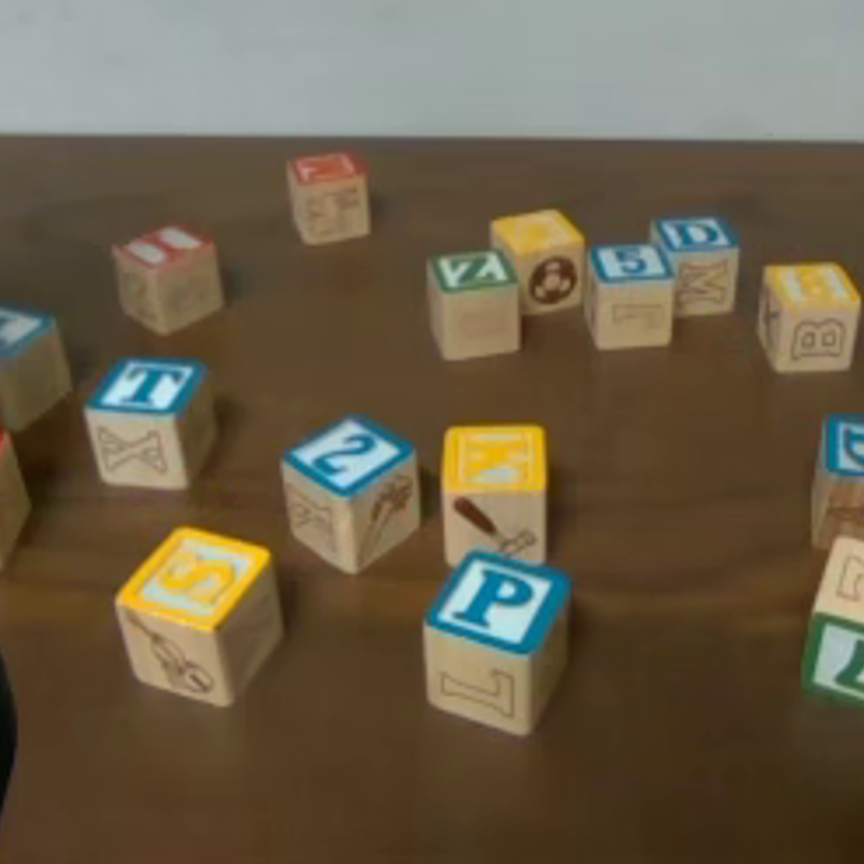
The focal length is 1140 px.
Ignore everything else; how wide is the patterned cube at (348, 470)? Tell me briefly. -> About 44 millimeters.
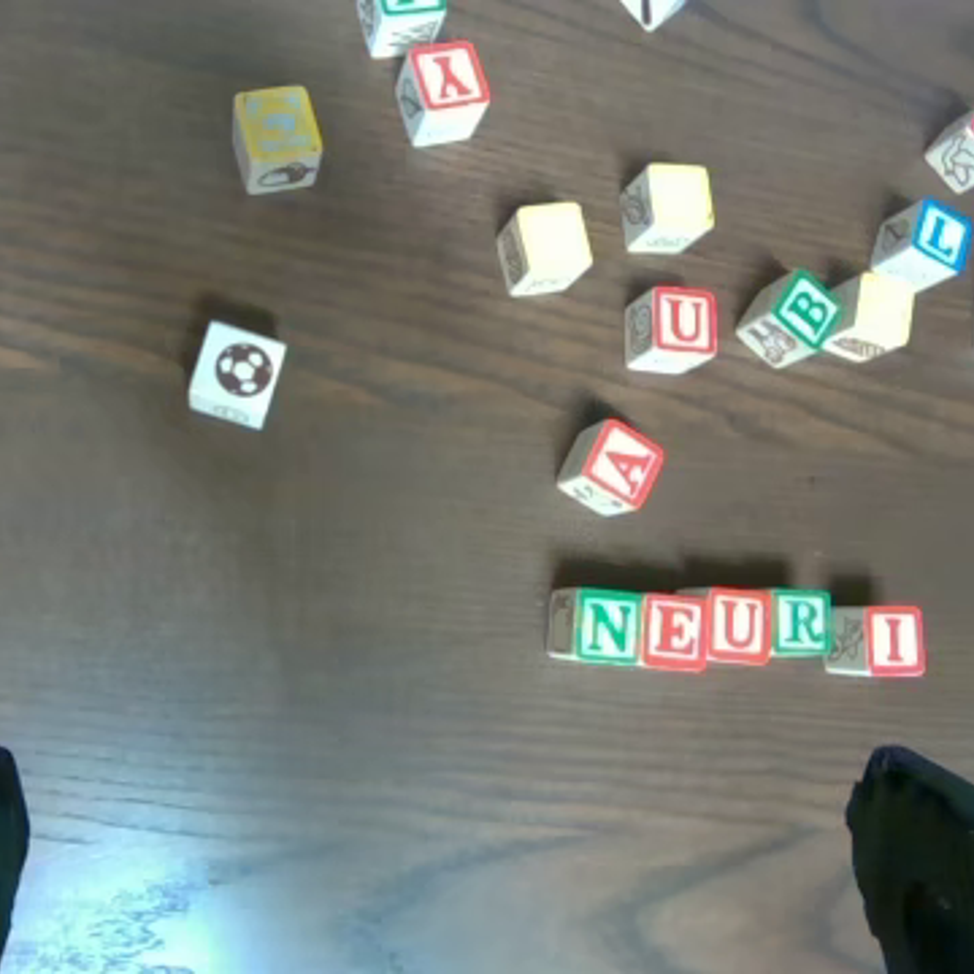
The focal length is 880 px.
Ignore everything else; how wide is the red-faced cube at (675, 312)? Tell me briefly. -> About 39 millimeters.
